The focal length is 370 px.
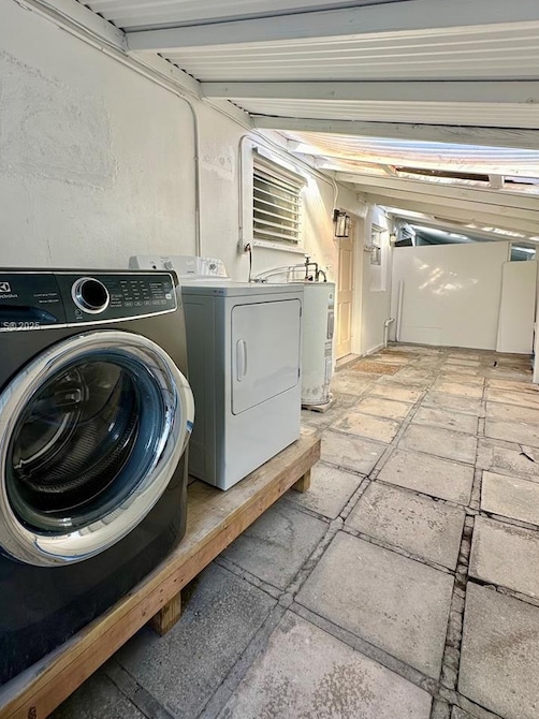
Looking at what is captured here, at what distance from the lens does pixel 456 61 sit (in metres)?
1.55

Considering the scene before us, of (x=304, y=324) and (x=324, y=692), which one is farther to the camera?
(x=304, y=324)

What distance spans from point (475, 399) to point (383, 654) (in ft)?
11.2

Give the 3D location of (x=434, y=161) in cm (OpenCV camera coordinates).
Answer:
(133, -163, 295)

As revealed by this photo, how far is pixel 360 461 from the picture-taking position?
9.04ft

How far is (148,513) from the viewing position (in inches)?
48.2

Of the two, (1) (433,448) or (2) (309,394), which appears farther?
(2) (309,394)

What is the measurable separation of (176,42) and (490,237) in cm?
737

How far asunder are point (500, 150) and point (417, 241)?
7260mm

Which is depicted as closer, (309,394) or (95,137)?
(95,137)

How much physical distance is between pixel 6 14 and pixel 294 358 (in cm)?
204

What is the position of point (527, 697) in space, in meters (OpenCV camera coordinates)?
(0.80, 1.05, 1.32)

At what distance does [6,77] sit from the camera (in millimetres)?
1365

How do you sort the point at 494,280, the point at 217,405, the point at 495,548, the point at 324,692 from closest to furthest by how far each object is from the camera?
the point at 324,692, the point at 217,405, the point at 495,548, the point at 494,280

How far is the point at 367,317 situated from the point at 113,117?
5135 mm

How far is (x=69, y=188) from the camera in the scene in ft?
5.48

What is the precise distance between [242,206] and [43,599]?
2.78 meters

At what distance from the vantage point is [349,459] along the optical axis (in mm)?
2784

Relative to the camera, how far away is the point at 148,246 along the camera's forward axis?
2156 millimetres

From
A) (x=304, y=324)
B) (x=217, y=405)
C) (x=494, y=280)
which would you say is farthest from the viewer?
(x=494, y=280)

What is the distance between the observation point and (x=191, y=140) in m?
2.35

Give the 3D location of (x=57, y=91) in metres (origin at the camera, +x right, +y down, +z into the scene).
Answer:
(-1.01, -1.27, 1.55)

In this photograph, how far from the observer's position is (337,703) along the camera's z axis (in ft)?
4.11
